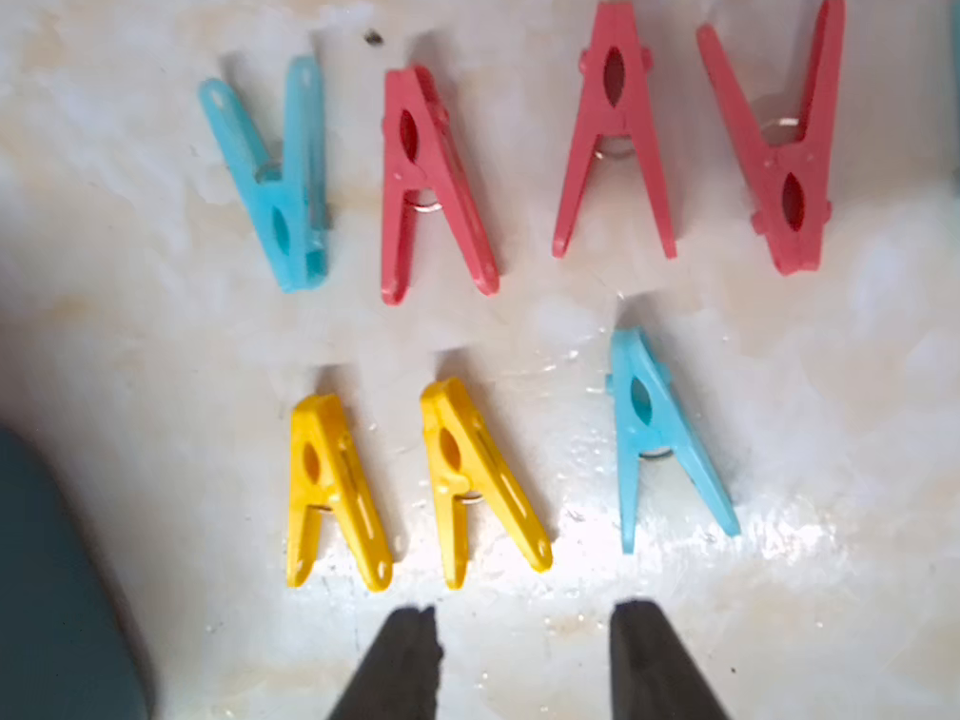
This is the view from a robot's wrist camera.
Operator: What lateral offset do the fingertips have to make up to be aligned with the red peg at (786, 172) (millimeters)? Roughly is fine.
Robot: Estimate: 59 millimetres right.
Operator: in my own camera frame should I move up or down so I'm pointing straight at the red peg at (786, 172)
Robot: The answer is up.
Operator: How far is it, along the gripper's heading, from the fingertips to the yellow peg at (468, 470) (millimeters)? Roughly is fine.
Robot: Roughly 70 millimetres ahead of the tips.
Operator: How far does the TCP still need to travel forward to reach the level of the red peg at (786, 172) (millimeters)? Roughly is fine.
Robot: The red peg at (786, 172): 76 millimetres.
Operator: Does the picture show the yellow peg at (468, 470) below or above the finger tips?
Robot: The yellow peg at (468, 470) appears above the finger tips in the picture.
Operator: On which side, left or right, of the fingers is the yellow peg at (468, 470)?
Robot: It's left for the yellow peg at (468, 470).
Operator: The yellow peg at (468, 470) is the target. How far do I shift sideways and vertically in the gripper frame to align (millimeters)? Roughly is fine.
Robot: Go 13 millimetres left and 28 millimetres down.
